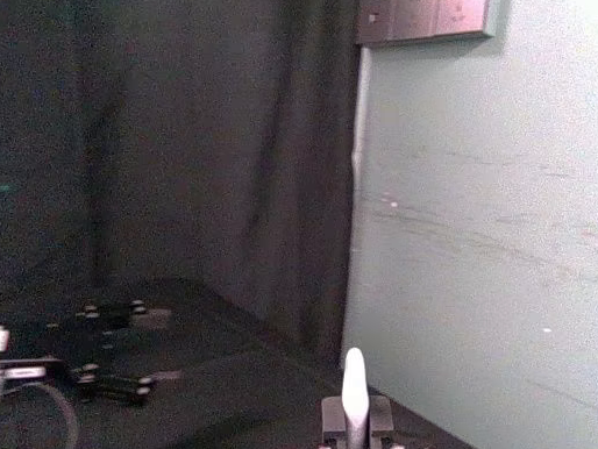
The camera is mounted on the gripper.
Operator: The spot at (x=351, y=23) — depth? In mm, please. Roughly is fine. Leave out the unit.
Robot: 875
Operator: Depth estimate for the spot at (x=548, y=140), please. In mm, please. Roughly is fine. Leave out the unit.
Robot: 664
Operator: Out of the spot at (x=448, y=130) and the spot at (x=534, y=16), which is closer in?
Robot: spot at (x=534, y=16)
